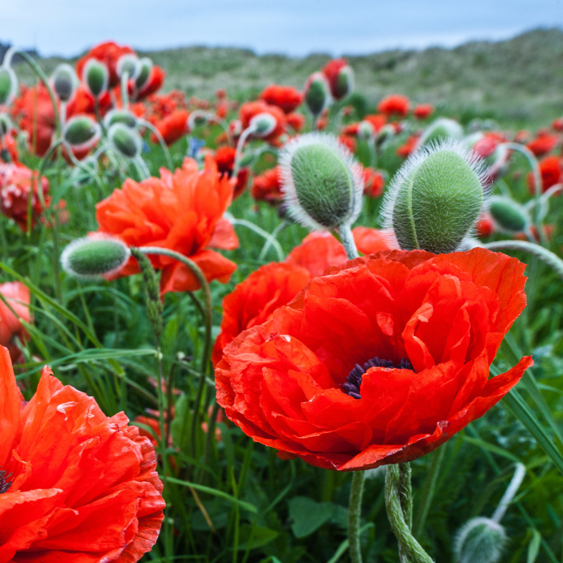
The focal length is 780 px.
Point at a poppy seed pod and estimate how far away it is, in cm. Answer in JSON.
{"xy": [436, 198], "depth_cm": 29.7}
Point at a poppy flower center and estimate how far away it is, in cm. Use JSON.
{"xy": [360, 370], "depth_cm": 29.4}
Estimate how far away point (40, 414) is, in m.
0.262
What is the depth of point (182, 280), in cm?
39.1
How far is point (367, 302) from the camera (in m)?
0.279
